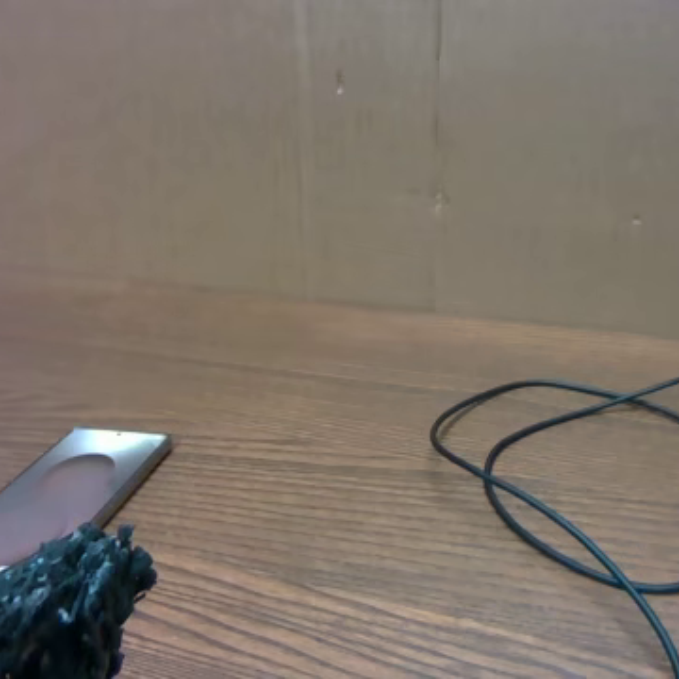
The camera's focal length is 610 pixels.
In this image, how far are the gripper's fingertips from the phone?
0.37 metres
